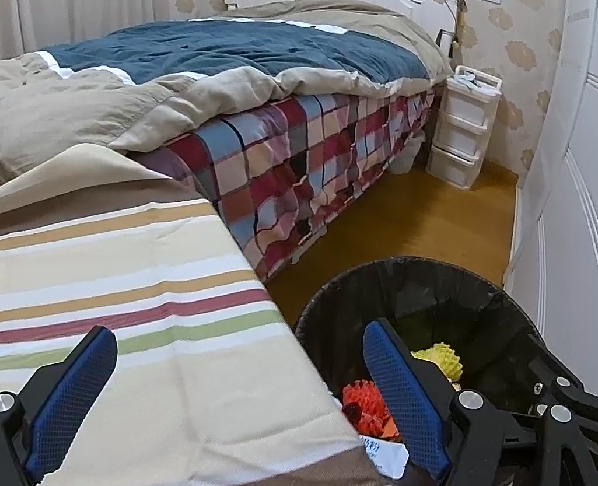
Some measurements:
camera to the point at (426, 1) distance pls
about 1552 millimeters
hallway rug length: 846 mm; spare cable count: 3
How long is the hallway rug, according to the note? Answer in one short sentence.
The hallway rug is 846 mm long.
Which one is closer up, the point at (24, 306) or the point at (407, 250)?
the point at (24, 306)
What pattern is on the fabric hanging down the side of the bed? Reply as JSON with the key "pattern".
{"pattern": "plaid"}
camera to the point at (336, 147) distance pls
about 846 millimeters
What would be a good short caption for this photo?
A gripper hovers near a lined bin in a bedroom.
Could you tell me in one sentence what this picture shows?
It shows a bedroom seen from a gripper with blue pads, with a striped cloth and a black-lined bin up close and a bed with a blue and beige cover behind them.
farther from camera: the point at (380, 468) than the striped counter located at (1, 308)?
yes
